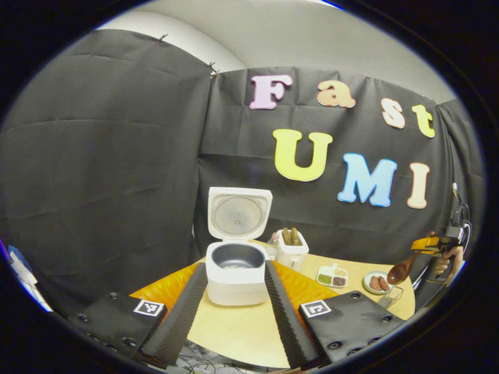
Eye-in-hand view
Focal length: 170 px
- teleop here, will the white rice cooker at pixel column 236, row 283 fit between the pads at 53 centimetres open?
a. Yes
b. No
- a. Yes
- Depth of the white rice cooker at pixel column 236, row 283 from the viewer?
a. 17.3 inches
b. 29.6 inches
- a. 17.3 inches
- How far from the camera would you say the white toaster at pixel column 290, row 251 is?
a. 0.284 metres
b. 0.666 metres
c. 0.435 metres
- b. 0.666 metres
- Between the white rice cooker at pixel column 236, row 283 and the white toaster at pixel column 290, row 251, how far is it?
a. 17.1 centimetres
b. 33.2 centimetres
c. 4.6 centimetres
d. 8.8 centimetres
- b. 33.2 centimetres
